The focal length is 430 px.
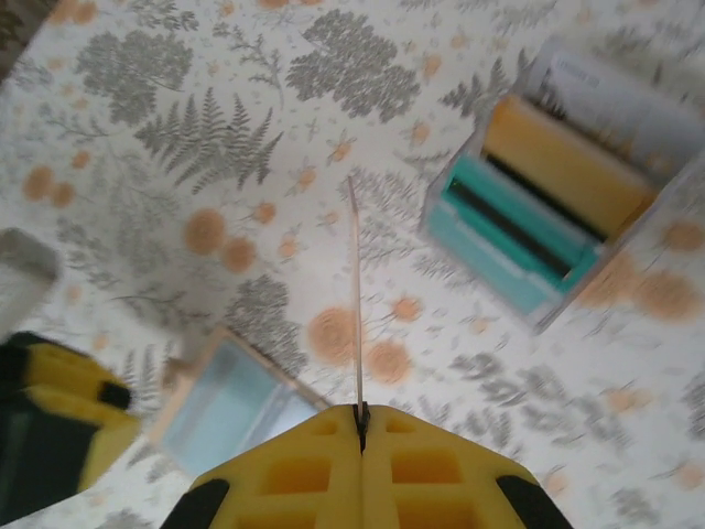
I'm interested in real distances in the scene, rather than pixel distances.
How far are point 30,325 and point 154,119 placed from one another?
0.731 feet

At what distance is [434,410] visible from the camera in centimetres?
27.5

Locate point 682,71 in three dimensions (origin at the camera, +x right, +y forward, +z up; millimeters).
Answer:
(215, 280, 127)

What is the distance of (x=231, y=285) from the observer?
13.38 inches

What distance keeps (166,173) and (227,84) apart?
98mm

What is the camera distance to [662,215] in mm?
264

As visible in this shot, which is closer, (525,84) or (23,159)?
(525,84)

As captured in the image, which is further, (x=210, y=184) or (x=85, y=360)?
(x=210, y=184)

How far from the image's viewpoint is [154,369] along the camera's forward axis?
1.122 ft

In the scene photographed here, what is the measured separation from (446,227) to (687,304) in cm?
14.7

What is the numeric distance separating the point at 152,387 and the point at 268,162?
0.667 feet

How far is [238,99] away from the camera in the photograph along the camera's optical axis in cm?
38.2

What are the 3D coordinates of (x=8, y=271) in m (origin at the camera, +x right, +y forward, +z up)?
(-0.145, 0.177, -0.003)

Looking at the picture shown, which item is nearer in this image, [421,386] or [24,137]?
[421,386]

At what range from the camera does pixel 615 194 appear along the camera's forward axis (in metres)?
0.22

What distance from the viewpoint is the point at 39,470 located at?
19.4cm

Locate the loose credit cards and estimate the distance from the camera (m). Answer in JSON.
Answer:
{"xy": [550, 208], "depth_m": 0.245}

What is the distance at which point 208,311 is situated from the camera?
34.0 centimetres
